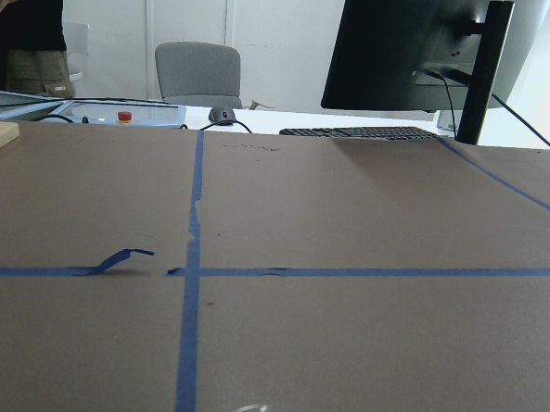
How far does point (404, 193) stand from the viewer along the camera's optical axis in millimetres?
499

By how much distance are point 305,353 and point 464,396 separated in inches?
3.39

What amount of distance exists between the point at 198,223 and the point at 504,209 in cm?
34.3

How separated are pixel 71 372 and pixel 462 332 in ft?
0.760

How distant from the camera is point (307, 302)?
11.42 inches

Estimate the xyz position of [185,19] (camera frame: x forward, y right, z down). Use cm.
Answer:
(233.0, -48.4, -101.3)

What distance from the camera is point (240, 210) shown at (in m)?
0.415

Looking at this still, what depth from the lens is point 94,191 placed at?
42.2 cm

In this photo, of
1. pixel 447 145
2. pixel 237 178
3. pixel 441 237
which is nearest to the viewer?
pixel 441 237

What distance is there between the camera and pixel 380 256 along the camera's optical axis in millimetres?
357

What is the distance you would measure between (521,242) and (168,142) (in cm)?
44.5

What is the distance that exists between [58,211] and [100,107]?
0.759 metres

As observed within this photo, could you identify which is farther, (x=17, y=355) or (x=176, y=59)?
(x=176, y=59)

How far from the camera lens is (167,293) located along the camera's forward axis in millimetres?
282

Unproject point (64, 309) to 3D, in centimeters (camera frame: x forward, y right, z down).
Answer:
(25.7, -12.8, 6.3)

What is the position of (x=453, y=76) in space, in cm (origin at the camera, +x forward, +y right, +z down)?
(82.3, 33.9, -24.8)

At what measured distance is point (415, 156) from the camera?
2.124 ft

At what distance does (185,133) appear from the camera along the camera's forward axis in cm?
64.1

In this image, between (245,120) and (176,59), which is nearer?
(245,120)

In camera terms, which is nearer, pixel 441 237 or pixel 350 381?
pixel 350 381

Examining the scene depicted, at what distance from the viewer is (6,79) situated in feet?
4.786

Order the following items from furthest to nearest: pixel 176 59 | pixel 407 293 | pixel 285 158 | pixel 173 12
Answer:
pixel 173 12, pixel 176 59, pixel 285 158, pixel 407 293

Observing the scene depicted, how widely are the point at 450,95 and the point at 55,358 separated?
2.715 ft
